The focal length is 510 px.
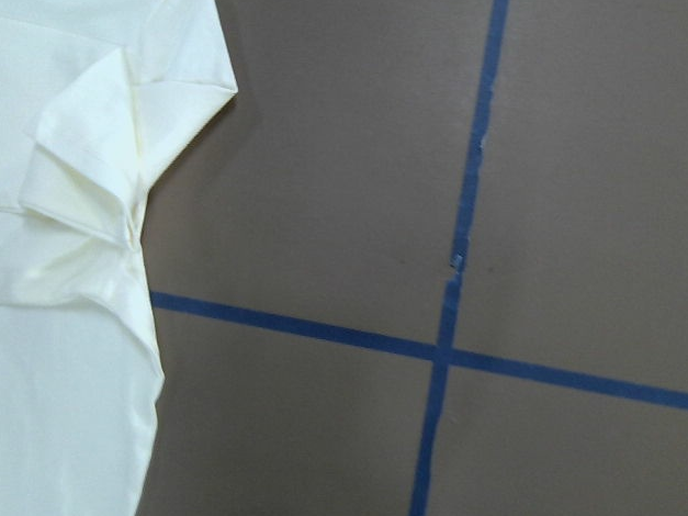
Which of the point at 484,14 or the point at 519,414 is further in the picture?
the point at 484,14

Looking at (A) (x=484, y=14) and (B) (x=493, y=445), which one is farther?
(A) (x=484, y=14)

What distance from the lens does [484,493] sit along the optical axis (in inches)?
12.02

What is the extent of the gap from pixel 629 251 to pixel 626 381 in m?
0.079

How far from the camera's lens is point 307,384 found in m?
0.315

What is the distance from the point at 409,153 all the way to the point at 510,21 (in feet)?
0.362

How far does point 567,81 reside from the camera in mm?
326

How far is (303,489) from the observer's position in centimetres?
30.9

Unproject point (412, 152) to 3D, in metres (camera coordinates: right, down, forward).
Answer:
(0.044, -0.068, 0.325)

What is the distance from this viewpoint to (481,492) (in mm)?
305

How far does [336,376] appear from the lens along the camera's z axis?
31.5 centimetres

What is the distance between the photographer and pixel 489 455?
0.307 m

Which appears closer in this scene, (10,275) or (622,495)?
(622,495)

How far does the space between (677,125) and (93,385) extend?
0.403m

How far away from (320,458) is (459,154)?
0.684ft

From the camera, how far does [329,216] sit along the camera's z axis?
1.063 ft

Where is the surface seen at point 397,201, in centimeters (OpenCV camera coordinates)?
(3.4, -3.6, 32.3)

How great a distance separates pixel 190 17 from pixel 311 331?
0.738 feet

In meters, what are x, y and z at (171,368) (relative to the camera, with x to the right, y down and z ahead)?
(-0.108, 0.069, 0.319)

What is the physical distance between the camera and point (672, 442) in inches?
11.99

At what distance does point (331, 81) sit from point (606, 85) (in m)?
0.177
